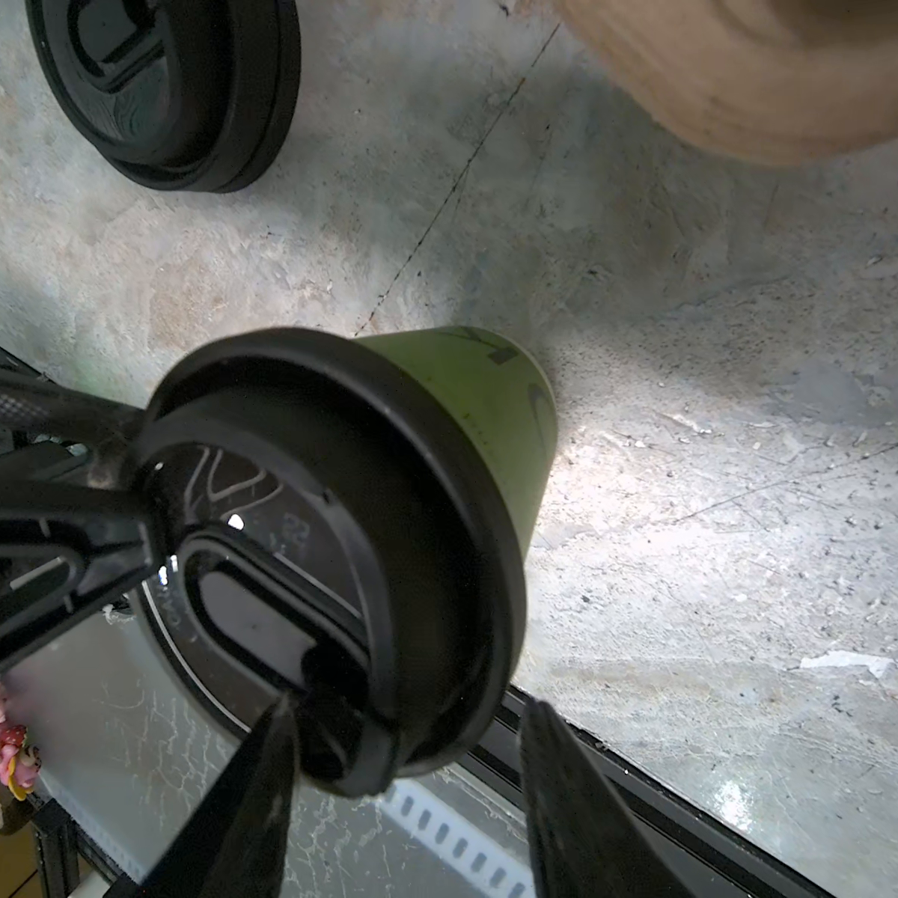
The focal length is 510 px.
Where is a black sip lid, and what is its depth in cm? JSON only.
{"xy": [339, 587], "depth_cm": 7.6}
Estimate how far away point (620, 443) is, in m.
0.171
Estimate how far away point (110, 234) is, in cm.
25.2
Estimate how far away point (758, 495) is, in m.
0.157
